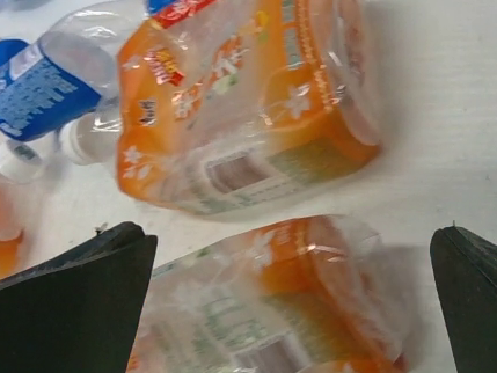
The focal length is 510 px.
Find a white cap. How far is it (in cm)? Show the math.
Pixel: (16, 156)
Edge pixels: (20, 141), (25, 182)
Apparent span = √((25 − 20)² + (182 − 141)²) = 41 px
Physical span ≈ 3.0 cm
Distance from the camera = focal length × physical span / apparent span = 510 × 3.0 / 41 = 37.3 cm
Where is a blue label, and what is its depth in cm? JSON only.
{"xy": [36, 97], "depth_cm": 33.7}
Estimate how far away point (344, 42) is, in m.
0.219
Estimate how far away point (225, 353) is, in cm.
21.9
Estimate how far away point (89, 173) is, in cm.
36.1
